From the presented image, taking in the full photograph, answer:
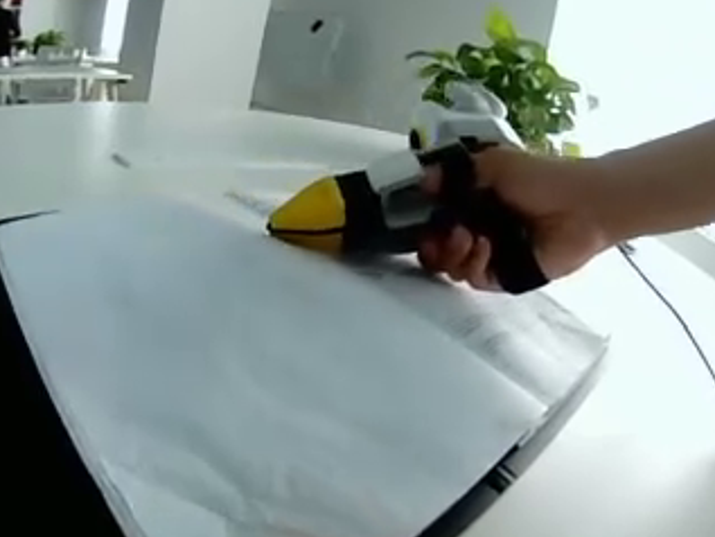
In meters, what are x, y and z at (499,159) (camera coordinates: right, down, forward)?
(0.092, -0.071, 0.290)

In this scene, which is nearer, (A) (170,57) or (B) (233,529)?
(B) (233,529)

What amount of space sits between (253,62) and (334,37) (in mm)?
623

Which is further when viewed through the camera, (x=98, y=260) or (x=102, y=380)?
(x=98, y=260)

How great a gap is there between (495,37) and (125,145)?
809 mm

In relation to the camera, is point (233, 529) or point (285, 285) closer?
point (233, 529)

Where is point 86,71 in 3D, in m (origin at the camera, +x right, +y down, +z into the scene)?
(-1.436, -1.195, 2.222)

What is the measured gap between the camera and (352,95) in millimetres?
3252

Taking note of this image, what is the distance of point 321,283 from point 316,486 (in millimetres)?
142

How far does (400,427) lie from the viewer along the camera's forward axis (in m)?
0.180

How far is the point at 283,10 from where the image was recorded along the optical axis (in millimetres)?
3473

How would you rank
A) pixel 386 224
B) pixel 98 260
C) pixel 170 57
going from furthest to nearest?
pixel 170 57, pixel 386 224, pixel 98 260

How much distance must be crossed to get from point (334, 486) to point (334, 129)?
109.3 cm

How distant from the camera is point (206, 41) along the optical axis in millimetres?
2615

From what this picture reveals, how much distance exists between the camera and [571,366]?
26.9cm

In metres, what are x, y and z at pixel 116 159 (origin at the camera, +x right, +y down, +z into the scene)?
(-0.254, -0.128, 0.462)

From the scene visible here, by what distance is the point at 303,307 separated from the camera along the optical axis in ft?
0.790

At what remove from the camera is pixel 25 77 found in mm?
1772

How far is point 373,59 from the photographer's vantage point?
10.186 feet

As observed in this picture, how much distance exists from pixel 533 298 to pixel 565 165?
0.116 m

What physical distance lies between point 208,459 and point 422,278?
0.678 ft

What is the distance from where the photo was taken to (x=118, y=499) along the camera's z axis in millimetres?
114

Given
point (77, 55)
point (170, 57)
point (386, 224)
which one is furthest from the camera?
point (77, 55)
